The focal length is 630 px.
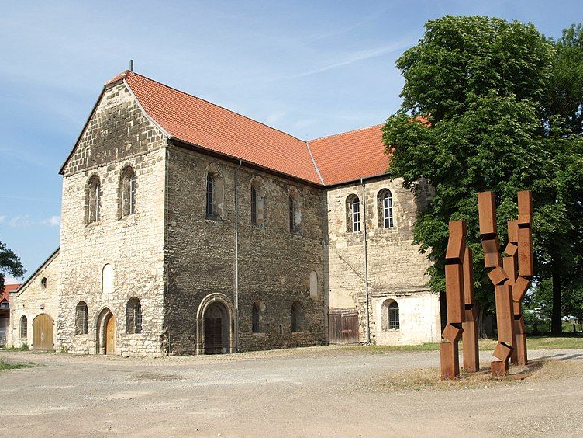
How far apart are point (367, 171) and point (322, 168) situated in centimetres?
342

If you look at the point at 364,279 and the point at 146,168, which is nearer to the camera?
the point at 146,168

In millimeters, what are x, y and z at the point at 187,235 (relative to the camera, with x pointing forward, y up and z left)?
(24234, -643, 4024)

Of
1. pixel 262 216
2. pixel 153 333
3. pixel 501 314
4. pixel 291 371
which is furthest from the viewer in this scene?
pixel 262 216

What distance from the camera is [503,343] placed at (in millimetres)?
12406

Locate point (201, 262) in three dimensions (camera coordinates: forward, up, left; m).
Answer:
(24.58, -1.71, 3.53)

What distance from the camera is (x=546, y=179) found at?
2348cm

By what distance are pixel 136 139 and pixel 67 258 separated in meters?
6.38

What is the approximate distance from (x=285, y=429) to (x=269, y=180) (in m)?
21.2

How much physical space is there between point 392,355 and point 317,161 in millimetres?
15652

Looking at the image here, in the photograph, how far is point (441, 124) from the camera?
2526 centimetres

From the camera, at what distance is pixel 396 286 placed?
2917cm

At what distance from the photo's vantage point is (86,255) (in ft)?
86.7

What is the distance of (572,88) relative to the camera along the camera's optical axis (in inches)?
1127

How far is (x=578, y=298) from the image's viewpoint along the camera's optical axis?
42.9 m

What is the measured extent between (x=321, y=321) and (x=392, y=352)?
865 centimetres

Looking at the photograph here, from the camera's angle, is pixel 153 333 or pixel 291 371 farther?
pixel 153 333

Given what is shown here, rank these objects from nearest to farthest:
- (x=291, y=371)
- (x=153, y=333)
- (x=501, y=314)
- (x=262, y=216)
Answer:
(x=501, y=314) → (x=291, y=371) → (x=153, y=333) → (x=262, y=216)

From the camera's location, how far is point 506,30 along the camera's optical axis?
83.1ft

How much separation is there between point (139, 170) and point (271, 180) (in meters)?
6.53

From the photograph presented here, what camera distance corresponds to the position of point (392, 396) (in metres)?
10.6

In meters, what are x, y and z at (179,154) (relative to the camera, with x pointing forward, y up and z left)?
(24.44, 2.52, 4.36)
